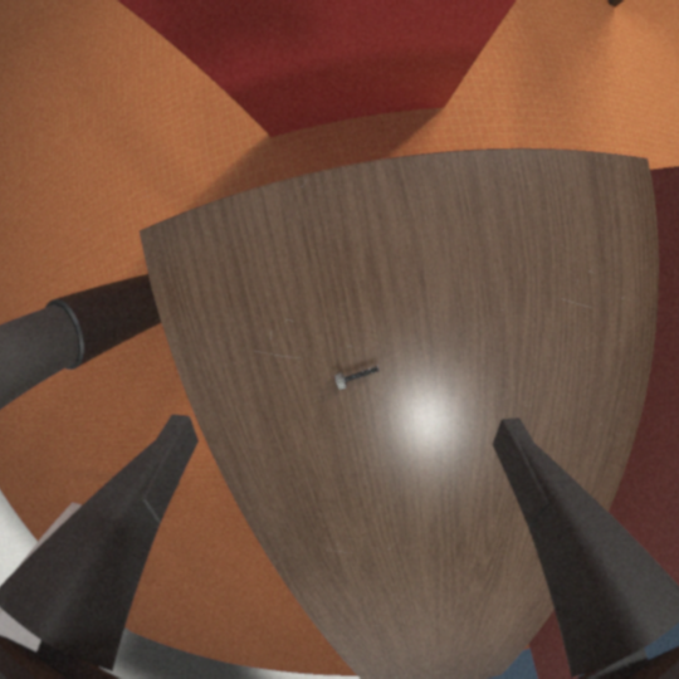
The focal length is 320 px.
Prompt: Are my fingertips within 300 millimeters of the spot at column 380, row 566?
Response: No

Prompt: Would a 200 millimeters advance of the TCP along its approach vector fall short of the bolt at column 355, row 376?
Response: No

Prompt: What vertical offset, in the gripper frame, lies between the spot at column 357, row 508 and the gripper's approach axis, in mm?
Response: Down 257 millimeters

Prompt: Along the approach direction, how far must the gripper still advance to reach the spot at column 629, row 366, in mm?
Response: Around 154 millimeters

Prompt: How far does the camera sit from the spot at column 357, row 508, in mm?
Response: Around 343 millimeters

